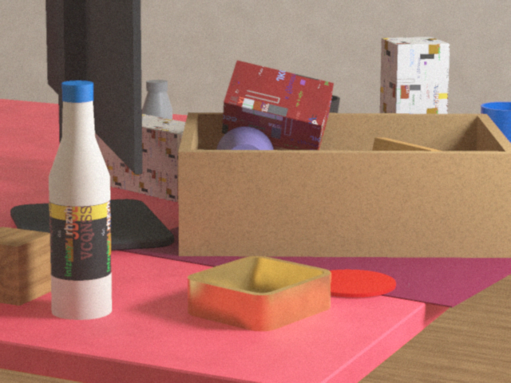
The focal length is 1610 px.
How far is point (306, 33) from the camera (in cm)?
507.4
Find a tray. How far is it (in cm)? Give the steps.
Pixel: (259, 306)
Endpoints: (188, 293), (330, 293)
Size in the image = 330 - 188 = 142 px
Actual size: about 14.4 cm
Distance = focal length * actual size / size in the image = 1610 * 14.4 / 142 = 163.3 cm
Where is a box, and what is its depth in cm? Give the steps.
Pixel: (278, 105)
Endpoints: (225, 95), (326, 119)
Size in the image = sqrt((326 - 225)^2 + (119 - 95)^2) = 104 px
Actual size: about 12.7 cm
Distance = focal length * actual size / size in the image = 1610 * 12.7 / 104 = 196.6 cm
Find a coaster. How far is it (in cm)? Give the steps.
Pixel: (360, 283)
Endpoints: (330, 283), (395, 283)
Size in the image = 395 - 330 = 65 px
Actual size: about 6.8 cm
Distance = focal length * actual size / size in the image = 1610 * 6.8 / 65 = 168.4 cm
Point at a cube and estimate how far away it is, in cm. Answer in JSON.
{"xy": [24, 265], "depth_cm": 162.7}
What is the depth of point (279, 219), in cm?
180.6
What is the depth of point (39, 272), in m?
1.65
